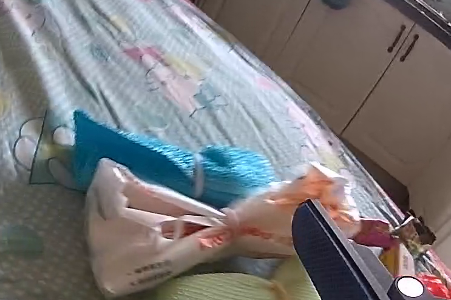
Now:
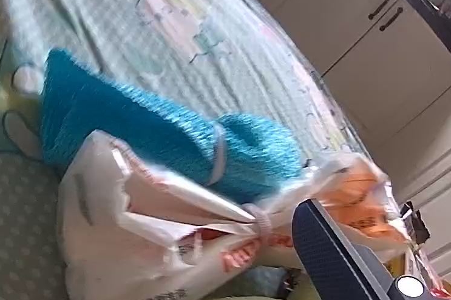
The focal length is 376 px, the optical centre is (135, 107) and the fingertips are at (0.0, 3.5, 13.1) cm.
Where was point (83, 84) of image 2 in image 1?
[99, 134]
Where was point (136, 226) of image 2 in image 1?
[131, 215]
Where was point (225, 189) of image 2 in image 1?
[207, 199]
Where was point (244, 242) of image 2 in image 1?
[217, 231]
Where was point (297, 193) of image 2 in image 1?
[261, 197]
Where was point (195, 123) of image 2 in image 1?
[176, 152]
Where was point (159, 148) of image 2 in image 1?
[155, 172]
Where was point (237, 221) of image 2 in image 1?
[210, 216]
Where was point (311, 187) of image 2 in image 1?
[273, 192]
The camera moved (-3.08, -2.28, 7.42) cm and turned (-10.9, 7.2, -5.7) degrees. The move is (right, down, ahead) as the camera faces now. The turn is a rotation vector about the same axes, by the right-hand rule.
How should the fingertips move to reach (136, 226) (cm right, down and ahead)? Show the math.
Same point in image 1: (131, 215)
Lens distortion: small
Corrected for the turn = (131, 215) rotated by (10.9, -7.2, 5.7) degrees = (77, 138)
Shift in y = 138 - 226 = -88 px
Pixels from centre = 138 - 107 = 31 px
Depth = (focal length * move down - pixels from centre * move ahead) / shift = (376 * (-2.28) - 31 * 7.42) / (-88) = (-857.28 - 230.02) / (-88) = -1087.3 / (-88) = 12.4 cm
Right of the camera ≈ 0.1 cm
Down from the camera ≈ 4.1 cm
Offset = (right, down, depth) - fingertips = (0.1, 4.1, 12.4) - (0.0, 3.5, 13.1) = (0.1, 0.6, -0.7) cm
Between the fingers? yes
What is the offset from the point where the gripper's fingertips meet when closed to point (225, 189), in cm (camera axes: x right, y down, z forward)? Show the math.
Same point in image 1: (207, 199)
Lens distortion: small
Corrected for the turn = (207, 199) rotated by (10.9, -7.2, 5.7) degrees = (152, 129)
Shift in x = 152 - 225 = -73 px
Pixels from centre = 152 - 135 = 17 px
Depth = (focal length * move right - pixels from centre * move ahead) / shift = (376 * (-3.08) - 17 * 7.42) / (-73) = (-1158.08 - 126.14) / (-73) = -1284.22 / (-73) = 17.6 cm
Right of the camera ≈ 4.4 cm
Down from the camera ≈ 4.0 cm
Offset = (right, down, depth) - fingertips = (4.4, 4.0, 17.6) - (0.0, 3.5, 13.1) = (4.4, 0.5, 4.5) cm
Between the fingers? no
